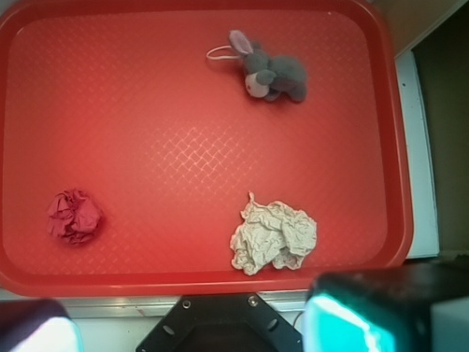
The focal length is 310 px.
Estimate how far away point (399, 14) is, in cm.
30.2
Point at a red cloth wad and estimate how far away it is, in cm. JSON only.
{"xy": [74, 215], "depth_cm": 29.6}
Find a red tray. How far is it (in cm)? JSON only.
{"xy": [191, 149], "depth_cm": 31.7}
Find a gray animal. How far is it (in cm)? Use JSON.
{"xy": [273, 75], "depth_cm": 30.2}
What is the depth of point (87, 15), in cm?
32.6
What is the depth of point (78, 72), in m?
0.32
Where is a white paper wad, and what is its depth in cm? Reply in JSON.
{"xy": [275, 234], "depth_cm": 30.0}
